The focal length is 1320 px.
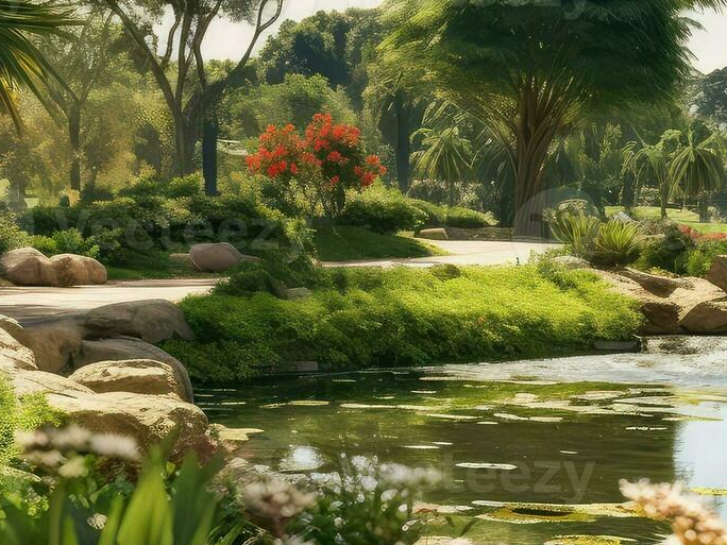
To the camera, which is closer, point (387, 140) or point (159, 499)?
point (159, 499)

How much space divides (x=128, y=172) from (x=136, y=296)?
50.2 metres

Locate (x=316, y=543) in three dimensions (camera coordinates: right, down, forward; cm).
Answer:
(-11, 67, 330)

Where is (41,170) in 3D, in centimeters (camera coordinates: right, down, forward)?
(-1515, -486, 6437)

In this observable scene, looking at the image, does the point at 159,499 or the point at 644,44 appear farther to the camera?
the point at 644,44

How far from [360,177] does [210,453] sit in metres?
18.5

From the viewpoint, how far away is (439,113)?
57.8 m

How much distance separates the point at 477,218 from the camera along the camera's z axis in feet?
129

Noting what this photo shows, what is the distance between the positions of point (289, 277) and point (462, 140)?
38705 millimetres

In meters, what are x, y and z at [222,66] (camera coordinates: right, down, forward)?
(-7.18, -10.66, 69.00)

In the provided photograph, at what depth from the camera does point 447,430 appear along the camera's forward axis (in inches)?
420

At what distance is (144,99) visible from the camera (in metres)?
67.1

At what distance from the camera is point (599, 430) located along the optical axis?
10.6 meters

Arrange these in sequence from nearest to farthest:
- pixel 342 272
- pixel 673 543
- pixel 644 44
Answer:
1. pixel 673 543
2. pixel 342 272
3. pixel 644 44

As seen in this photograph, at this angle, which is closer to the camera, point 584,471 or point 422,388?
point 584,471

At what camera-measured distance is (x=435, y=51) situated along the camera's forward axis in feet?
115

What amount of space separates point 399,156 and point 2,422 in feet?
177

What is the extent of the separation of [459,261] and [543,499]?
1605 centimetres

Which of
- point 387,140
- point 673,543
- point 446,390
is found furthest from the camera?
point 387,140

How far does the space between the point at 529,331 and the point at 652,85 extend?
18.9 meters

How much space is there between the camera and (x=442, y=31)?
34.5 metres

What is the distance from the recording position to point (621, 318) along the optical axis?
1862 centimetres

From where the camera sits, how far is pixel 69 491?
125 inches
